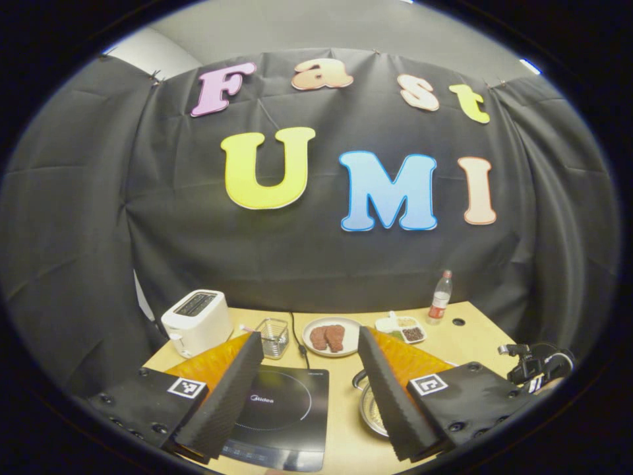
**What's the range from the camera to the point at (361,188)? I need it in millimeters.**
690 millimeters.

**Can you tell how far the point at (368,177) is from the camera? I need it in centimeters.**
67.9 centimeters.

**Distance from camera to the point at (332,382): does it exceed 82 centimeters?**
No.

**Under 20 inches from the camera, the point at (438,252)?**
No.

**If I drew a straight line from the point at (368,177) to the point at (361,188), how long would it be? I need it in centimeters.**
4.8 centimeters.

